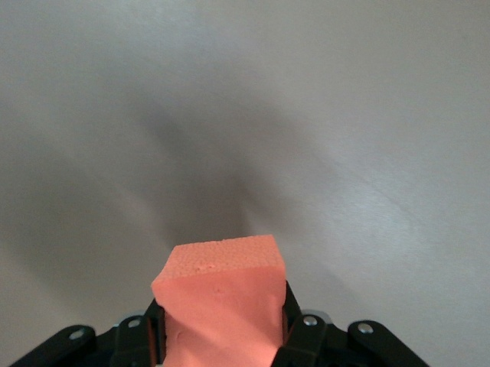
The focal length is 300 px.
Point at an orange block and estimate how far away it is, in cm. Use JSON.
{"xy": [220, 290], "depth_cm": 12.4}
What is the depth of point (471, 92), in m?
0.215
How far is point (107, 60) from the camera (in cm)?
25.0
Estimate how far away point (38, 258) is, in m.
0.278
